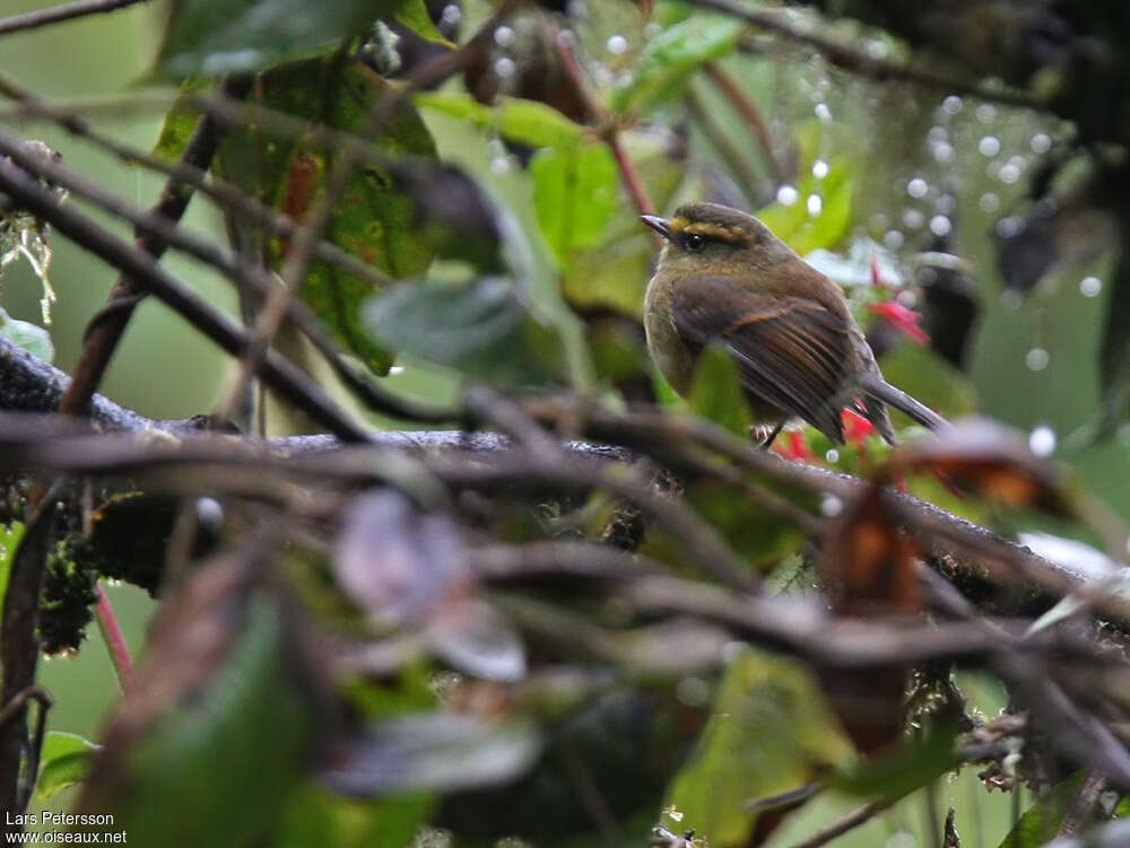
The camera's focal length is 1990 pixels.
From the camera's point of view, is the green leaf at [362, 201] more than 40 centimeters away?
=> yes
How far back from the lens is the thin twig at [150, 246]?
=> 62.0 centimeters
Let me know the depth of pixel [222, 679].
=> 47.9 centimeters
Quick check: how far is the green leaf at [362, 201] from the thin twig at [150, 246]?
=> 9.8 centimeters
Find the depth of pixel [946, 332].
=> 93.5 centimeters
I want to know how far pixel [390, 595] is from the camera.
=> 48.2 centimeters
